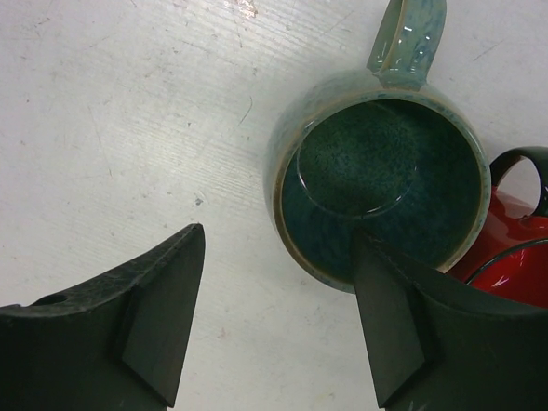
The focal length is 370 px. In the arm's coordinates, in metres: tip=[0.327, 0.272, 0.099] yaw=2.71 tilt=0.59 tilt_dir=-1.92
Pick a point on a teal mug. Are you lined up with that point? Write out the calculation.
Teal mug: pixel (373, 152)
Going straight down, the gripper lands at: (277, 225)
Error right in the picture ≈ 0.052 m
Error up in the picture ≈ 0.018 m
Picture right, in the arm's axes = (cos(yaw), sin(yaw)) = (cos(2.71), sin(2.71)) = (-0.908, 0.418)
Picture up, in the arm's axes = (-sin(yaw), cos(yaw)) = (-0.418, -0.908)
Move = error right * picture right + error up * picture up = 0.052 * (-0.908, 0.418) + 0.018 * (-0.418, -0.908) = (-0.055, 0.005) m
Target = tip + move = (0.327, 0.272) + (-0.055, 0.005) = (0.272, 0.277) m
Length of the move = sqrt((-0.055)^2 + 0.005^2) = 0.055 m
Lined up (within 0.02 m)? 0.055 >= 0.02, so no
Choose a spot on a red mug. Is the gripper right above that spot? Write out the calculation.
Red mug: pixel (510, 271)
Going straight down, the gripper lands at: (277, 225)
Error right in the picture ≈ 0.149 m
Error up in the picture ≈ -0.060 m
Picture right, in the arm's axes = (cos(yaw), sin(yaw)) = (cos(2.71), sin(2.71)) = (-0.908, 0.418)
Picture up, in the arm's axes = (-sin(yaw), cos(yaw)) = (-0.418, -0.908)
Move = error right * picture right + error up * picture up = 0.149 * (-0.908, 0.418) + (-0.060) * (-0.418, -0.908) = (-0.110, 0.117) m
Target = tip + move = (0.327, 0.272) + (-0.110, 0.117) = (0.217, 0.389) m
Length of the move = sqrt((-0.110)^2 + 0.117^2) = 0.161 m
Lined up (within 0.02 m)? 0.161 >= 0.02, so no
